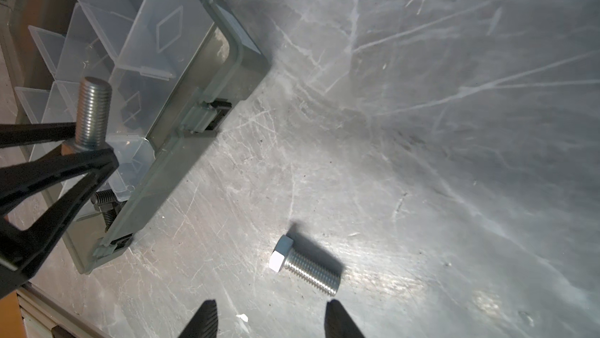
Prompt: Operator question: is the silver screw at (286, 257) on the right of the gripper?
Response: Yes.

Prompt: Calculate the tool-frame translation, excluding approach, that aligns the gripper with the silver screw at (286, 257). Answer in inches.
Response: It's 0.5in right and 1.5in down.

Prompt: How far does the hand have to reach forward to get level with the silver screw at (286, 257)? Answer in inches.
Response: It's 2.6in.

